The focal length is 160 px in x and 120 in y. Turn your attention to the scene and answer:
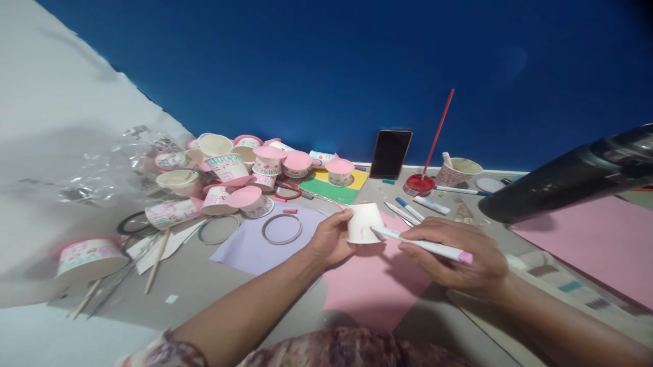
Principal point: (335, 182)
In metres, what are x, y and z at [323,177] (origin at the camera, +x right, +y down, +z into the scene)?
(-0.034, -0.020, 0.460)

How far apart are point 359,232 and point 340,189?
26.3 cm

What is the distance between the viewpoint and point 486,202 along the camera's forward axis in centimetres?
35.8

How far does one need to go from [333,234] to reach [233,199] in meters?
0.223

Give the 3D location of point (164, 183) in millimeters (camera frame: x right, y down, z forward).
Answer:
(-333, 4, 313)

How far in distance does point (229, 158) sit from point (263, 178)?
8.9 centimetres

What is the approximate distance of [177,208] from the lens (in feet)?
1.073

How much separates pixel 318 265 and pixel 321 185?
0.286m

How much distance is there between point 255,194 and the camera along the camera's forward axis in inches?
13.10

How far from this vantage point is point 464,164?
39.3 centimetres

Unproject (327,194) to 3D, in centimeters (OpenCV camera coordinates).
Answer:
(-2.6, 4.9, 49.3)

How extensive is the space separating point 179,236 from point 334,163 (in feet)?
1.303

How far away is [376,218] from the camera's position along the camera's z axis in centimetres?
25.7

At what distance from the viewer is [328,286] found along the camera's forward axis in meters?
0.271

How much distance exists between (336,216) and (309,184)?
249mm

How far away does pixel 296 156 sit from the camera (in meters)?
0.396

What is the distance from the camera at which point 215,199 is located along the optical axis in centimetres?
33.9

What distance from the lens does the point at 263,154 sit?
1.185ft
